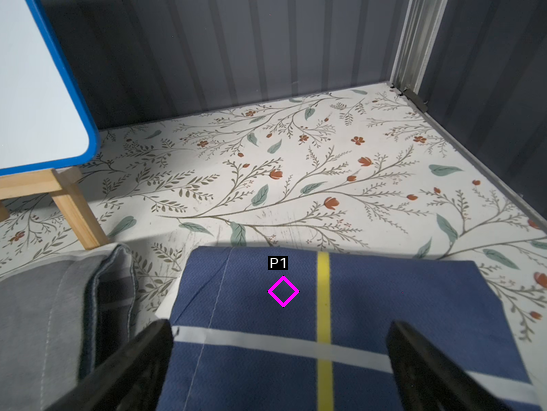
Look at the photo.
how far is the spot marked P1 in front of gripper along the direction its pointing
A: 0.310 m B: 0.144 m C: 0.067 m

C

